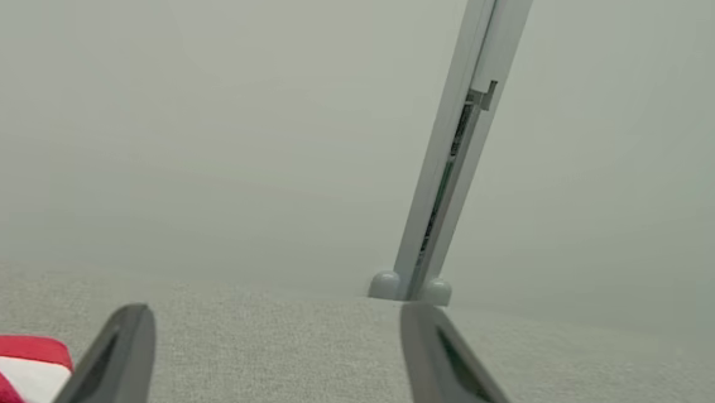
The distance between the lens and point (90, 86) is 0.691 meters.
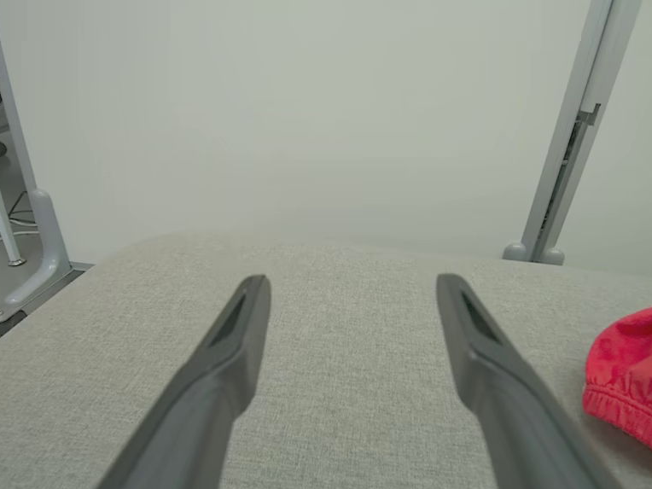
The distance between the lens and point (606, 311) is 0.349 meters.
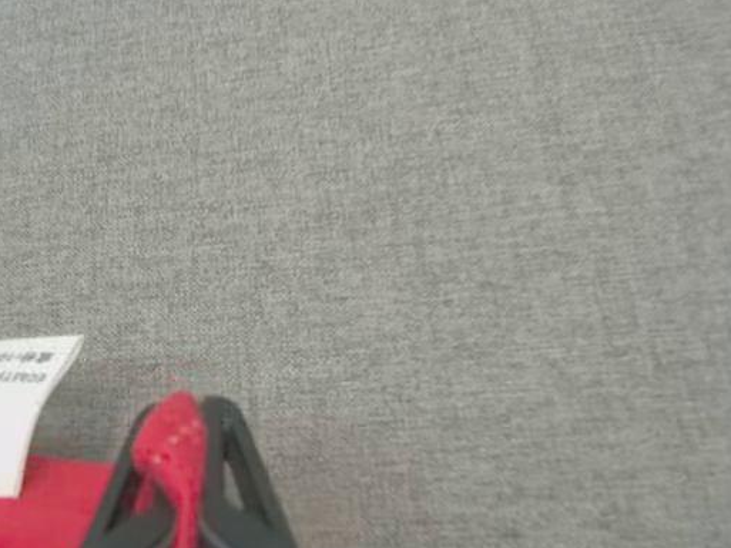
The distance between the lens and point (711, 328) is 0.145 meters.
